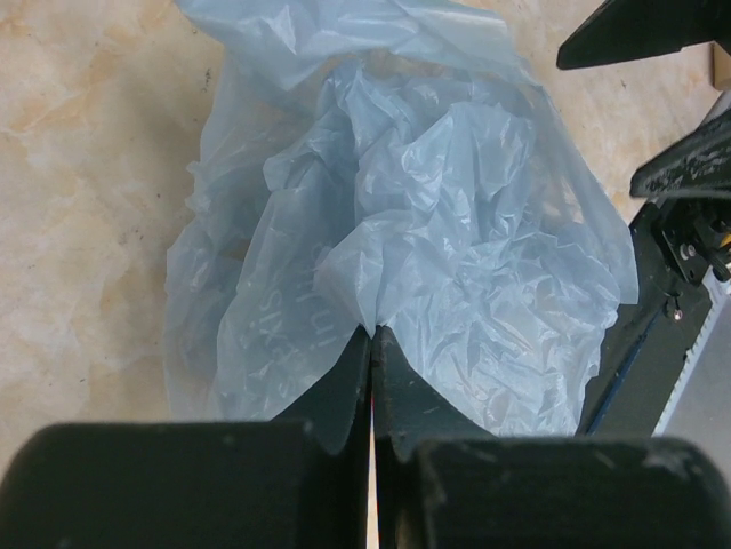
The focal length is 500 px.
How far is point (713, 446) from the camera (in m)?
0.41
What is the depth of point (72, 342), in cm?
17.8
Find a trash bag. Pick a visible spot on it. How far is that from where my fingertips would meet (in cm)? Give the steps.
Where the fingertips would meet: pixel (373, 339), depth ≈ 14.9 cm
Trash bag: pixel (400, 205), depth ≈ 14.7 cm
Ahead = object depth - fingertip depth = 14.7 - 14.9 = -0.2 cm
Right of the fingertips ≈ 0.8 cm
Down from the fingertips ≈ -4.0 cm
Straight-line distance = √(ahead² + right² + down²) = √((-0.2)² + 0.8² + (-4.0)²) = 4.1 cm
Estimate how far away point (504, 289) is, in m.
0.21
